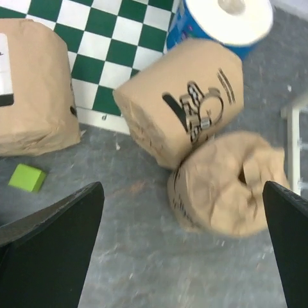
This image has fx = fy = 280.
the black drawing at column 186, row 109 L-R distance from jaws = 2 mm to the right
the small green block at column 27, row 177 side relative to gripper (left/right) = left
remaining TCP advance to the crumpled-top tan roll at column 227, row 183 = 55 mm
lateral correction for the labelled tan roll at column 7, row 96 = 155 mm to the left
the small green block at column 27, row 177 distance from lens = 299 mm
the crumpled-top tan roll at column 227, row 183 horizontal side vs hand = right
